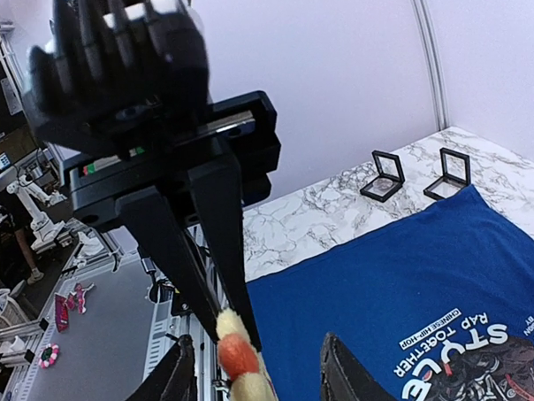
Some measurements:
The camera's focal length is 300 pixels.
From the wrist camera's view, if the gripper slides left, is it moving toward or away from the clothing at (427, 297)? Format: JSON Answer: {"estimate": "away from"}
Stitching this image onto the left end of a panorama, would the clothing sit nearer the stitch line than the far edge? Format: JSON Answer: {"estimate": "yes"}
